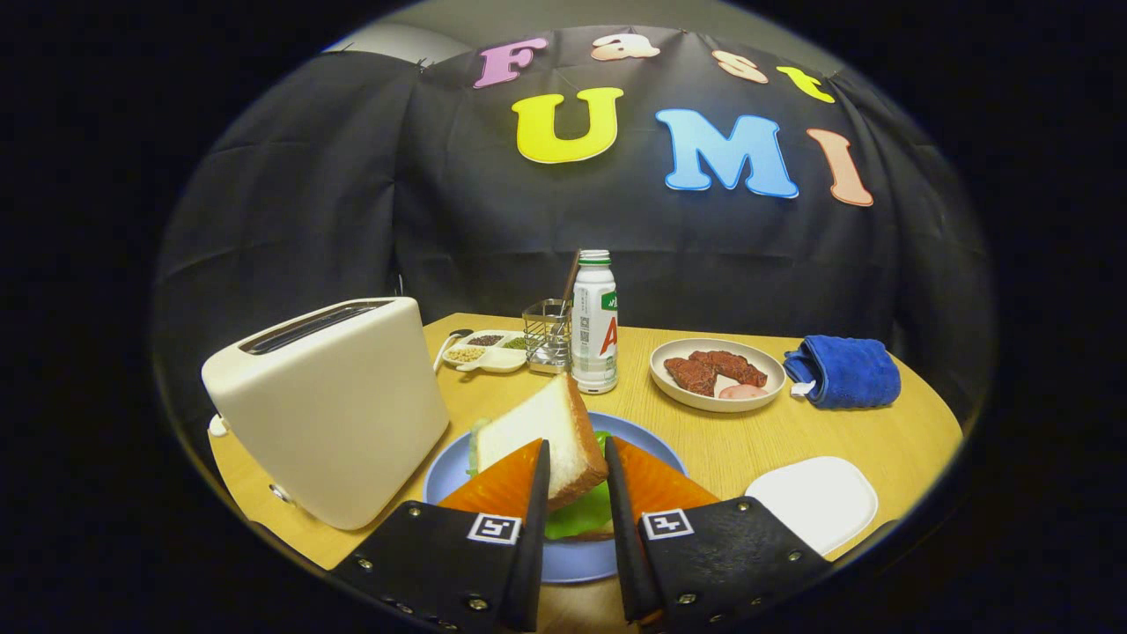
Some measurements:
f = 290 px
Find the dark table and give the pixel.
not found
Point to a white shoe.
not in this picture
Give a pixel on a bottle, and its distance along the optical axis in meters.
(594, 321), 0.34 meters
